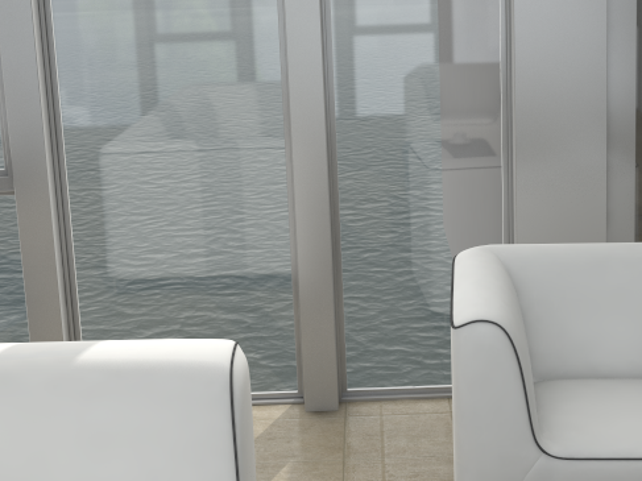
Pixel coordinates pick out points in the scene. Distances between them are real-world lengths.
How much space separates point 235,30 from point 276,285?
0.88 metres

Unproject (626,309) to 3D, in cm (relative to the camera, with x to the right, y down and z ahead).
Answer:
(82, 18, 313)

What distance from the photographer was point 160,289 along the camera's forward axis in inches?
160

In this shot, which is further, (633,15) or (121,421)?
(633,15)

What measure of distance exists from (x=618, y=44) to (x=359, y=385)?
1464 millimetres

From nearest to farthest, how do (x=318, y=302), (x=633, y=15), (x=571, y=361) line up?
(x=571, y=361) < (x=633, y=15) < (x=318, y=302)

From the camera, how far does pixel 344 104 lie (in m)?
3.88

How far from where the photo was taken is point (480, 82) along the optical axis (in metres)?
3.84

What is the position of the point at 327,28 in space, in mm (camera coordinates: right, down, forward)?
(22, -696, 3812)

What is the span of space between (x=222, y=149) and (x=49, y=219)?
61 centimetres

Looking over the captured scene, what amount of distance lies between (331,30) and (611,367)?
143 centimetres

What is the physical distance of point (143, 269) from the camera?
4039mm

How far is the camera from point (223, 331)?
13.4 ft

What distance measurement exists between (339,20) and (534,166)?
80cm

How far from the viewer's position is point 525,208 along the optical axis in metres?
3.82

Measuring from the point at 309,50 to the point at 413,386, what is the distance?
1237mm

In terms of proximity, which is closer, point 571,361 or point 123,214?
point 571,361

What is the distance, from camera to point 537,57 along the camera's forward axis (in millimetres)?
3702

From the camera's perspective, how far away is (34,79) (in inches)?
149

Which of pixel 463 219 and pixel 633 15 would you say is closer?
pixel 633 15

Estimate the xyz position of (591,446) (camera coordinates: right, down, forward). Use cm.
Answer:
(63, 48, 274)

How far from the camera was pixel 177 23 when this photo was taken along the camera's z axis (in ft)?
12.6

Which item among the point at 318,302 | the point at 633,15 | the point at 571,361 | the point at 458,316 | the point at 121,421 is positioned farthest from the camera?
the point at 318,302
